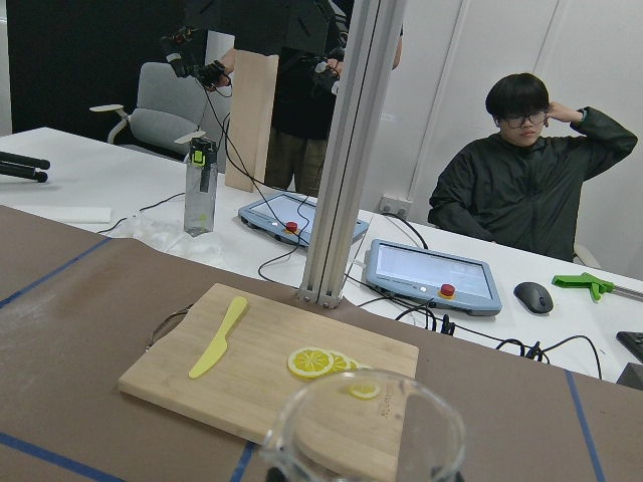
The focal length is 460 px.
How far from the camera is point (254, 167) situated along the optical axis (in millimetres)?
1404

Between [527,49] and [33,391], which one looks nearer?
[33,391]

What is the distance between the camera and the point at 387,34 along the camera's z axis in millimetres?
572

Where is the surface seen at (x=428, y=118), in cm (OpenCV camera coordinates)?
(56.1, -63.9, 246.4)

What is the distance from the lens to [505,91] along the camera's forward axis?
5.476ft

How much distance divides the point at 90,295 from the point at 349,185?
1.355 ft

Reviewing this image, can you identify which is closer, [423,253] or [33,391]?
[33,391]

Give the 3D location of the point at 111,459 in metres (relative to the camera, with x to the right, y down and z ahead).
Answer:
(-0.212, 0.220, 0.464)

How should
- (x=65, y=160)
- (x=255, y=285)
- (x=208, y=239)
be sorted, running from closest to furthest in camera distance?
(x=255, y=285) < (x=208, y=239) < (x=65, y=160)

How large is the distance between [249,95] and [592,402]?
107.9 centimetres

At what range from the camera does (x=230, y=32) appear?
124.5cm

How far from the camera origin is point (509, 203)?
1.704m

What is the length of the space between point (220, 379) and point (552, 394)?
46.7 centimetres

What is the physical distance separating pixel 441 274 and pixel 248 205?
538 mm

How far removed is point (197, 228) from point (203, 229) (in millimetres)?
14

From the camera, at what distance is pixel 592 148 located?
1.752 metres

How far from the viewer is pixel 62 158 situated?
4.589 ft

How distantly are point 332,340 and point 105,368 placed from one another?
293mm

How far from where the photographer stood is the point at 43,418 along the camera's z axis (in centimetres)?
49.2

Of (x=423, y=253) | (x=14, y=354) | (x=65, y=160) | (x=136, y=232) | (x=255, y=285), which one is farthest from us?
(x=65, y=160)

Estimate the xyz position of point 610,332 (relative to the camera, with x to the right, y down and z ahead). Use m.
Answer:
(0.646, 0.210, 1.041)

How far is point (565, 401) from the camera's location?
2.154 feet

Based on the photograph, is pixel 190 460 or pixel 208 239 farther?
pixel 208 239
